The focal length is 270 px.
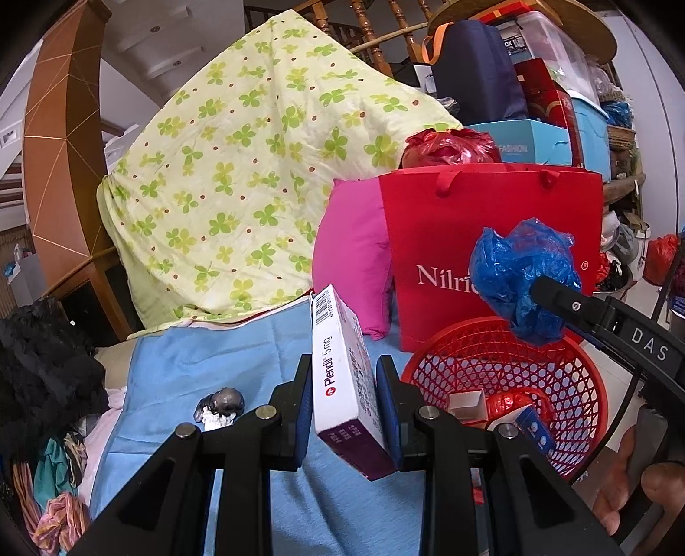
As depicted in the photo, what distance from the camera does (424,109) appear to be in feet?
1.97

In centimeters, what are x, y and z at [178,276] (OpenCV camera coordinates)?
(-63.4, -1.3, 88.9)

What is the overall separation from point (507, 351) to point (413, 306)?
0.17m

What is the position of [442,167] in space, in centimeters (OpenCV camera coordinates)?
(16.5, -18.5, 39.3)

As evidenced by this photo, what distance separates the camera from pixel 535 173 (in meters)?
0.23

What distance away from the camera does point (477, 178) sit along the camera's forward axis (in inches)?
10.48

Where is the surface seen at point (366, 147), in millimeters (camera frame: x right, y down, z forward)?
(68, -369, 683)

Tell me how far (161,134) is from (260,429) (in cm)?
131.3

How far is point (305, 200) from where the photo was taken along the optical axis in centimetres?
94.3

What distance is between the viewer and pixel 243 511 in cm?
3.8

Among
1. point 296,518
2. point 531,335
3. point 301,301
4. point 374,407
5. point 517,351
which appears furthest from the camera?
point 301,301

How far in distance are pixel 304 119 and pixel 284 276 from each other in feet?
1.89

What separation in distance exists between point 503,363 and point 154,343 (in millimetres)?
899

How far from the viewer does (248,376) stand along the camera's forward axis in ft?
1.77

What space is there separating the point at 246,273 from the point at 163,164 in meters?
0.64

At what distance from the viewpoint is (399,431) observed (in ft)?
0.23

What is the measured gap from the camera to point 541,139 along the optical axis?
1.362 feet

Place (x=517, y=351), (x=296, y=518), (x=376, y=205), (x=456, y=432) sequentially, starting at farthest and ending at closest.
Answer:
1. (x=376, y=205)
2. (x=517, y=351)
3. (x=296, y=518)
4. (x=456, y=432)

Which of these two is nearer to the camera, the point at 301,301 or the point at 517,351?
the point at 517,351

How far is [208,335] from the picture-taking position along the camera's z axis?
0.75 meters

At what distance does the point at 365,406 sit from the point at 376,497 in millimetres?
279

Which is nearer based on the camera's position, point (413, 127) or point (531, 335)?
point (531, 335)
